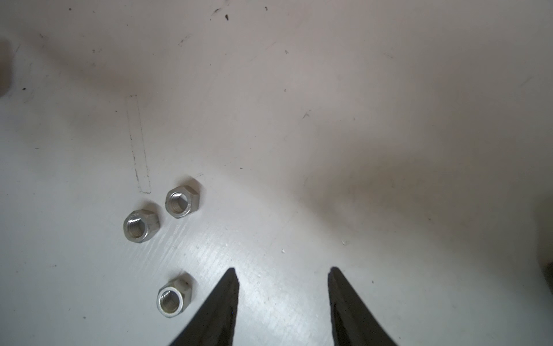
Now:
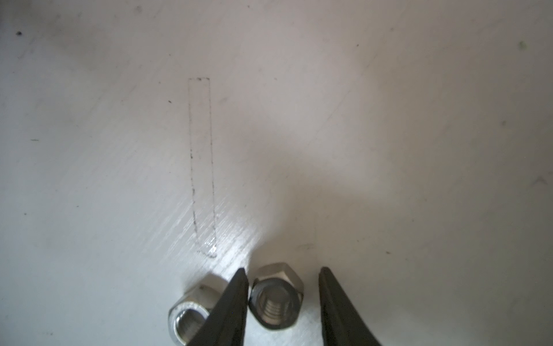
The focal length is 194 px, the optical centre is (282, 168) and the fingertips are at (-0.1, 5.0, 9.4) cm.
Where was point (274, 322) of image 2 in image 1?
[179, 210]
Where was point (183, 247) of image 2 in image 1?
[131, 191]
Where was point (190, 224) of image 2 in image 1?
[134, 177]
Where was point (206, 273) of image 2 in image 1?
[147, 202]
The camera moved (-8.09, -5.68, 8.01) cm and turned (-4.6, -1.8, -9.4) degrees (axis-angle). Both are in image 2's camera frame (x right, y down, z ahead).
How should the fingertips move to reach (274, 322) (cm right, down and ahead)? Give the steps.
Same point in image 1: (179, 210)
Lens distortion: small
Without the rotation = (179, 210) rotated by (4.6, 1.8, 9.4) degrees = (184, 177)
Shift in y = 177 - 322 = -145 px
Pixels from centre = 177 - 168 = 9 px
Depth = (focal length * move down - pixels from centre * move ahead) / shift = (194 * (-5.68) - 9 * 8.01) / (-145) = (-1101.92 - 72.09) / (-145) = -1174.01 / (-145) = 8.1 cm
Right of the camera ~ -0.4 cm
Down from the camera ~ 6.0 cm
Offset = (right, down, depth) - fingertips = (-0.4, 6.0, 8.1) - (-0.1, 5.0, 9.4) = (-0.3, 1.0, -1.3) cm
Is that point where the fingertips would close? yes
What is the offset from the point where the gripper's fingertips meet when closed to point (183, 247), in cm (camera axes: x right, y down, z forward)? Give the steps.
Same point in image 1: (131, 191)
Lens distortion: small
Without the rotation = (131, 191) rotated by (4.6, 1.8, 9.4) degrees = (140, 151)
Shift in y = 151 - 247 = -96 px
Pixels from centre = 151 - 168 = -17 px
Depth = (focal length * move down - pixels from centre * move ahead) / shift = (194 * (-5.68) - (-17) * 8.01) / (-96) = (-1101.92 - (-136.17)) / (-96) = -965.75 / (-96) = 10.1 cm
Right of the camera ~ -5.3 cm
Down from the camera ~ 3.9 cm
Offset = (right, down, depth) - fingertips = (-5.3, 3.9, 10.1) - (-0.1, 5.0, 9.4) = (-5.2, -1.1, 0.7) cm
Is that point where the fingertips would close? no
